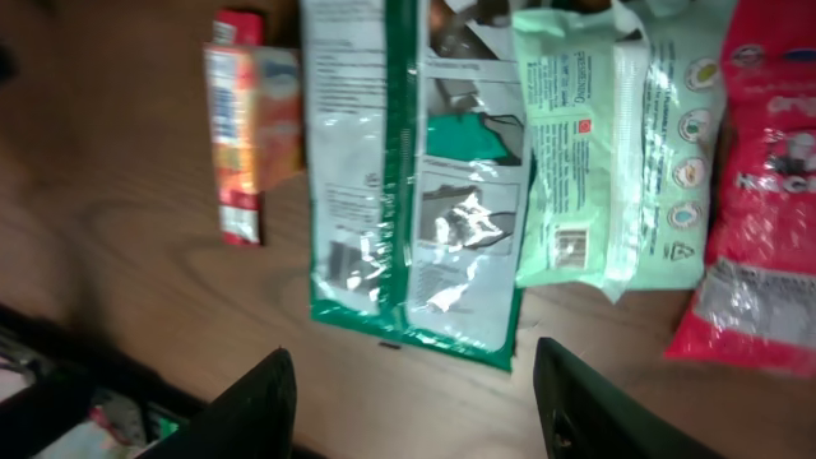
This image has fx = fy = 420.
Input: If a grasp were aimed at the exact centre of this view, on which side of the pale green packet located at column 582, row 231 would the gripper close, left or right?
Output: left
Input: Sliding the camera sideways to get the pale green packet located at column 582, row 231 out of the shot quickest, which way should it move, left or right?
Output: left
